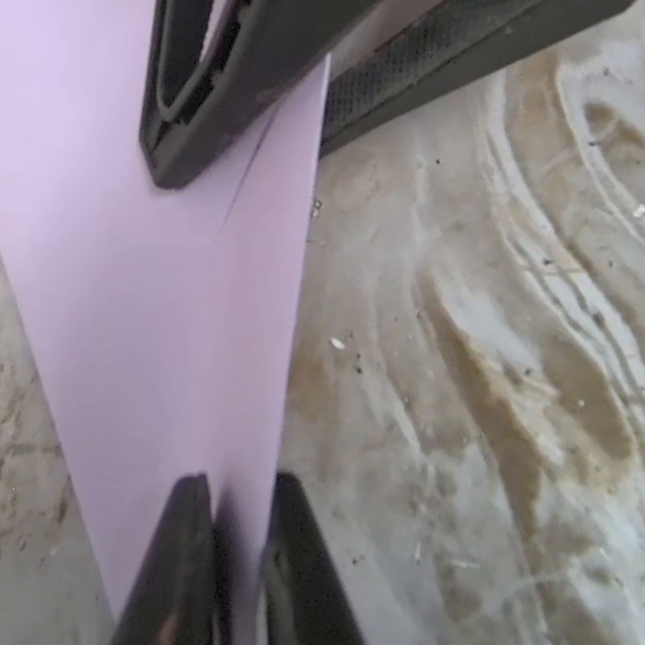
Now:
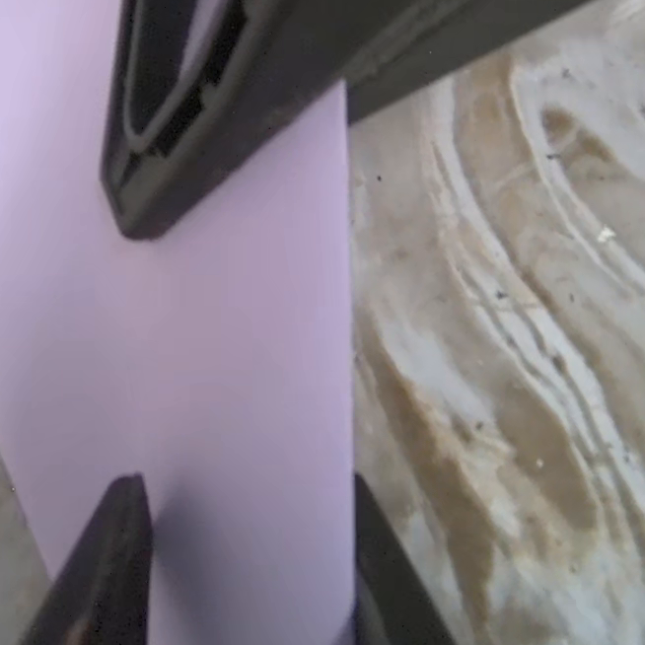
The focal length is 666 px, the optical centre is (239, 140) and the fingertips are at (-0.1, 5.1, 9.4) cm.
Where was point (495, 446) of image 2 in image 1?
[542, 388]
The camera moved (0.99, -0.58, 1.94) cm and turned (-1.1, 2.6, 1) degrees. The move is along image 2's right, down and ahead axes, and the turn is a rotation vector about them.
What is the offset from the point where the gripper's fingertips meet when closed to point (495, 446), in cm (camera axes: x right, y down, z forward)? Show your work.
Match in image 1: (542, 388)
Lens distortion: small
Without the rotation = (542, 388) rotated by (1.1, -2.6, -1) degrees = (508, 364)
Shift in y = 364 - 446 = -82 px
Pixels from centre = 364 - 140 = 224 px
Depth = (focal length · move down - pixels from centre · move ahead) / shift = (666 · (-0.58) - 224 · 1.94) / (-82) = (-386.28 - 434.56) / (-82) = -820.84 / (-82) = 10.0 cm
Right of the camera ≈ 3.9 cm
Down from the camera ≈ 4.3 cm
Offset = (right, down, depth) - fingertips = (3.9, 4.3, 10.0) - (-0.1, 5.1, 9.4) = (4.0, -0.8, 0.6) cm
Between the fingers? maybe
